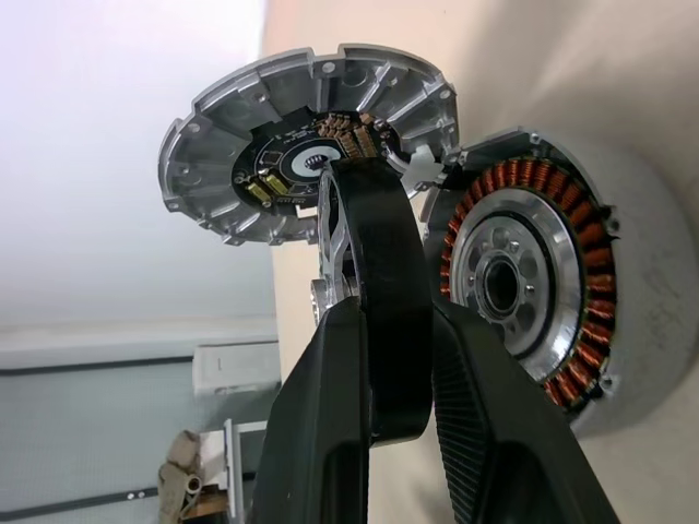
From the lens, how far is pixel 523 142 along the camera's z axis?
12.1cm

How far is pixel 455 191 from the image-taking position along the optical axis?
0.161 m

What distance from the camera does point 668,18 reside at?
106 millimetres

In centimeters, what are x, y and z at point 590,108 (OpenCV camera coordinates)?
(7.3, -4.6, 12.9)

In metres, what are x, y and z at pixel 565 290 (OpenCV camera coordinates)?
(0.056, 0.007, 0.111)

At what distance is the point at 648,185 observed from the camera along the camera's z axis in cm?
10.2

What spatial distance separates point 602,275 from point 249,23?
728 millimetres

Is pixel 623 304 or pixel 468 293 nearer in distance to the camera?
pixel 623 304

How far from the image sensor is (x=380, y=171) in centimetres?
10.9

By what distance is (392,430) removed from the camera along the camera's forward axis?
95 mm

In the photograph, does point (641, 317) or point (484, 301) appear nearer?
point (641, 317)

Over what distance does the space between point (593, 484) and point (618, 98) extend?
0.354 feet

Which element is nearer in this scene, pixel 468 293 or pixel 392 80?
pixel 392 80

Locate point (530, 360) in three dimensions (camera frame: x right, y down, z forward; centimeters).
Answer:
(5.2, 2.8, 12.3)

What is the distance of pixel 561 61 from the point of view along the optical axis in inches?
5.45

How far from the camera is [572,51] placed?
13.4 cm

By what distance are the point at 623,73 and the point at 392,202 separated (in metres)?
0.079

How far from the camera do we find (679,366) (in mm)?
101

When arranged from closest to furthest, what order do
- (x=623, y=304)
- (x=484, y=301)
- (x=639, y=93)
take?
(x=623, y=304), (x=639, y=93), (x=484, y=301)

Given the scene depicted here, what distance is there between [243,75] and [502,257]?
90mm

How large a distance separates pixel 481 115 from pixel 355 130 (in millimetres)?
77

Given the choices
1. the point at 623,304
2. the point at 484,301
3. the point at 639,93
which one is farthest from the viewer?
the point at 484,301

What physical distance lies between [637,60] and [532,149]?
34mm
